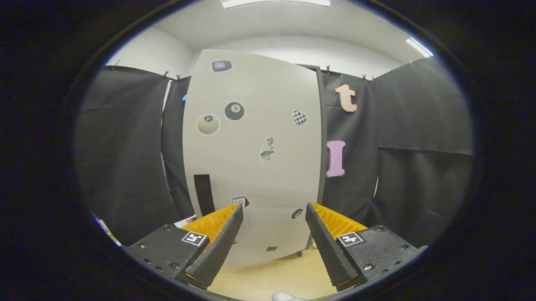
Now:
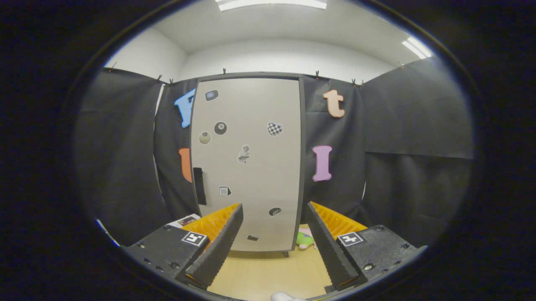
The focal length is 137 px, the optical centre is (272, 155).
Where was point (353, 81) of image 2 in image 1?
[364, 76]
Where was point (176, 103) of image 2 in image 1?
[183, 98]
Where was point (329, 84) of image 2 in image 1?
[341, 79]
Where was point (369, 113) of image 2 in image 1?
[381, 109]
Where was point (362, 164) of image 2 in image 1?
[374, 161]
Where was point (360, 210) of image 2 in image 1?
[372, 207]
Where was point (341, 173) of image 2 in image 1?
[354, 169]
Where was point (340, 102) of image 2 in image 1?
[352, 96]
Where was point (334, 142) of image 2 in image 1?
[348, 137]
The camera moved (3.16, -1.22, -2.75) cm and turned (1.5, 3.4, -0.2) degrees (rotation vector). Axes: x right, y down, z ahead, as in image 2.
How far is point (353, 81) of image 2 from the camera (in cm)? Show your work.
In image 1: (364, 76)
Lens distortion: too large to triangulate
Depth ≈ 94.6 cm
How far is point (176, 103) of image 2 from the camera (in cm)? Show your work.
In image 1: (183, 98)
Lens distortion: too large to triangulate
Depth ≈ 81.5 cm
